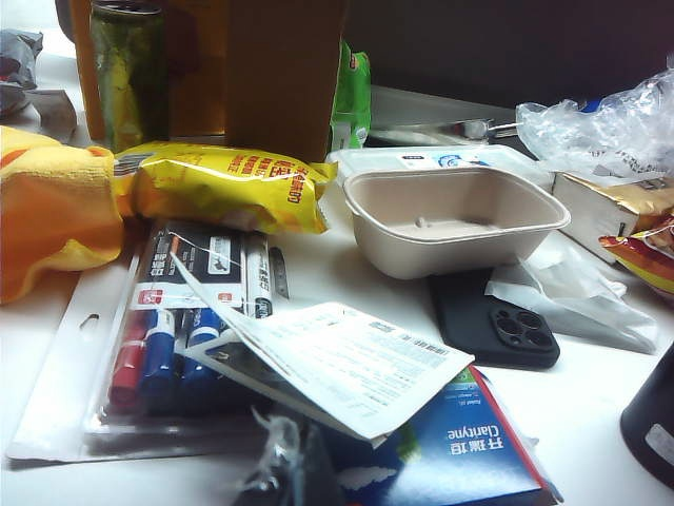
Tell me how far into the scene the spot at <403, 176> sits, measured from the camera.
About 42.6 cm.

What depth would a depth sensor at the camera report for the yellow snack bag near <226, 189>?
About 33.3 cm.

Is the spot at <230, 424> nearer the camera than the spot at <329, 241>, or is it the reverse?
The spot at <230, 424>.

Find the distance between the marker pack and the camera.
About 25.2 cm.

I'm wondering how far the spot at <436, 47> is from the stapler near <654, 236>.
I don't see a stapler.

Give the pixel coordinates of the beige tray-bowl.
<453, 216>

